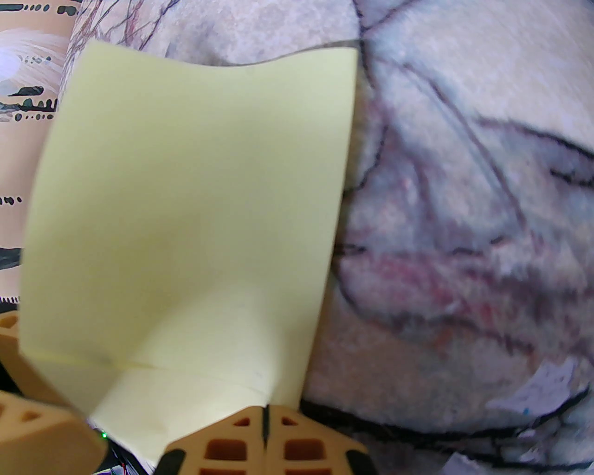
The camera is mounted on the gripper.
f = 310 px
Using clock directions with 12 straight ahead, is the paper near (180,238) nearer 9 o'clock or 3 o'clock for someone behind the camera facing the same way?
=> 9 o'clock
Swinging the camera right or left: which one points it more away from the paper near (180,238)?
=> right
